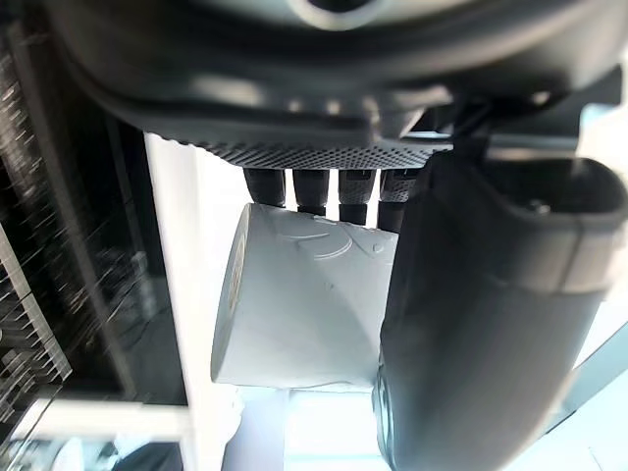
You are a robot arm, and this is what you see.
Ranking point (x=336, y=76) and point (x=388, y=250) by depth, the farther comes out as point (x=388, y=250).
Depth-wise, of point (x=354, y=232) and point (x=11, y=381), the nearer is point (x=354, y=232).
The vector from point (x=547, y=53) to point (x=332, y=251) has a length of 2.7 in.
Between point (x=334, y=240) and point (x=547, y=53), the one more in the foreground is point (x=547, y=53).
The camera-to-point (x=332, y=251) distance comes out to 3.7 in.
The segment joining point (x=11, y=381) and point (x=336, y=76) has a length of 28.1 in.
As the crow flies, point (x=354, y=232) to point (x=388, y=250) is 0.5 in.
